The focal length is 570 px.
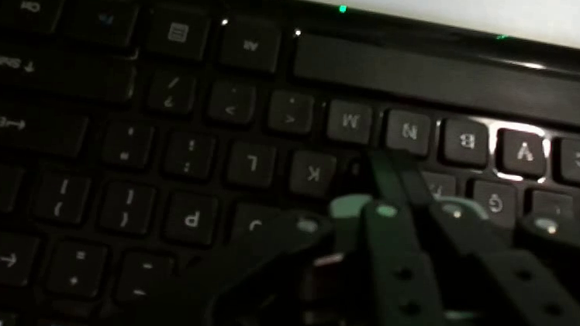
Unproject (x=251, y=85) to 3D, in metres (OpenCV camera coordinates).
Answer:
(-0.012, -0.025, 0.179)

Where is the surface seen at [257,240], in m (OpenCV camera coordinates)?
(-0.007, 0.016, 0.116)

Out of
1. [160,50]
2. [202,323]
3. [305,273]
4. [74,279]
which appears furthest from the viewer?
[160,50]

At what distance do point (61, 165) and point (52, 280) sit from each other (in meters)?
0.033

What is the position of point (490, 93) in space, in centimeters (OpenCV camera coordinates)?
(6.6, -2.3, 18.7)

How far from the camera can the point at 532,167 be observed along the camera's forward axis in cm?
18.2

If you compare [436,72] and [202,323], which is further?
[436,72]

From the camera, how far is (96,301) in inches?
6.26

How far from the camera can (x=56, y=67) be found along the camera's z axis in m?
0.174

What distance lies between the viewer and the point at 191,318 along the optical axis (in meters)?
0.094

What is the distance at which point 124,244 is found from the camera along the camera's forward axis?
0.164 m

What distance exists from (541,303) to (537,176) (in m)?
0.098

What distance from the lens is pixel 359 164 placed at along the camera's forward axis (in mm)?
168

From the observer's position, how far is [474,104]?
186 mm

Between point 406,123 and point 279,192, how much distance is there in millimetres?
46

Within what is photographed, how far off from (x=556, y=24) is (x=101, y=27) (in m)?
0.163

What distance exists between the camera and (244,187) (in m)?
0.170

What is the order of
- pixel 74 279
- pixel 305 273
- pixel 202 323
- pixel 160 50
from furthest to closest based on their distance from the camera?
pixel 160 50, pixel 74 279, pixel 305 273, pixel 202 323

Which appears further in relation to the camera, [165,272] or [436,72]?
[436,72]

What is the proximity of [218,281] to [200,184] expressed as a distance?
0.071m

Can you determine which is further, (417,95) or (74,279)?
(417,95)

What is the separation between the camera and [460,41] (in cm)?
19.4

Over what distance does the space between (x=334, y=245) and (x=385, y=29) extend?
0.096 meters
